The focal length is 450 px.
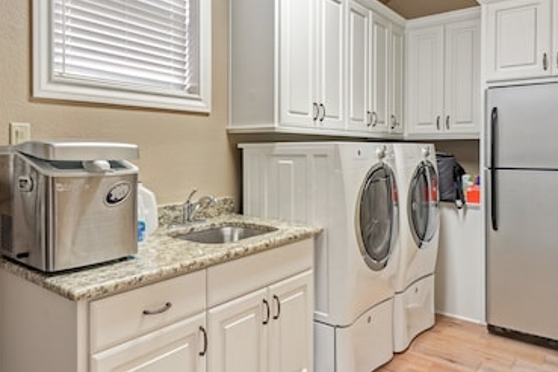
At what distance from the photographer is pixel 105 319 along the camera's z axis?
1.32 meters

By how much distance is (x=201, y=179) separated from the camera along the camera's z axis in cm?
247

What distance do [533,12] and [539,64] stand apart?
13.6 inches

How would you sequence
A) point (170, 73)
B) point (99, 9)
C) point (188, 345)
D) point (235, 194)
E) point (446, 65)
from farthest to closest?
1. point (446, 65)
2. point (235, 194)
3. point (170, 73)
4. point (99, 9)
5. point (188, 345)

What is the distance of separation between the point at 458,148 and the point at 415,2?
1393 millimetres

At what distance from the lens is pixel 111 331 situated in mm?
1344

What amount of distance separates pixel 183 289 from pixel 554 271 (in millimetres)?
2461

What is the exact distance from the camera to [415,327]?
3.10 metres

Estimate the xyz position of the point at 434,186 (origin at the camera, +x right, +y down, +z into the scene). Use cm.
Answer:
(104, -1, 320)

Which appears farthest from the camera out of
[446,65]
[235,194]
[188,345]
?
[446,65]

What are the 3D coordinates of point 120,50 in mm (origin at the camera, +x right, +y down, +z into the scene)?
(-754, -641, 2031)

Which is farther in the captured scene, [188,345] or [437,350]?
[437,350]

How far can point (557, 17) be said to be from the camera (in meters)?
2.99

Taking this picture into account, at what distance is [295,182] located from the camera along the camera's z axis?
2427 millimetres

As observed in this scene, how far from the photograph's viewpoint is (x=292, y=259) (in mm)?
2159

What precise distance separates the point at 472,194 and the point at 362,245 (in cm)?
137

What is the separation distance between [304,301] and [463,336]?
1.52m

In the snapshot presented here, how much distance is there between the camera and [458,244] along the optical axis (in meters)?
3.45

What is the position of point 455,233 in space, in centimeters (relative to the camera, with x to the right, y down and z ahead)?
(126, 33, 345)

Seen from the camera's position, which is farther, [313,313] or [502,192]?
[502,192]

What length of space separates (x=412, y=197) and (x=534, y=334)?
119 cm

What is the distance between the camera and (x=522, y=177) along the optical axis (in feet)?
10.00

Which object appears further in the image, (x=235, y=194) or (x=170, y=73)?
(x=235, y=194)
